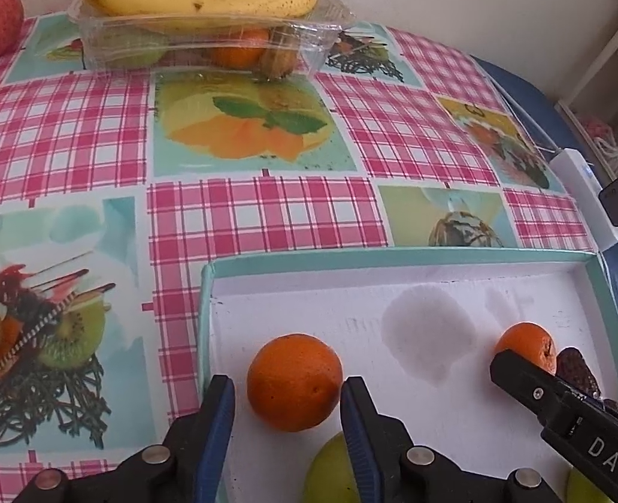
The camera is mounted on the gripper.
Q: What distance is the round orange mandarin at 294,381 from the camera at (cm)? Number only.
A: 11.3
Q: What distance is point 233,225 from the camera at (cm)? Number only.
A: 17.3
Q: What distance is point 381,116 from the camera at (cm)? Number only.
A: 25.3
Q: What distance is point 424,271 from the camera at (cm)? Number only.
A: 18.3
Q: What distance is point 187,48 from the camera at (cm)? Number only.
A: 20.3
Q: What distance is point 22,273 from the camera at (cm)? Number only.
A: 13.0
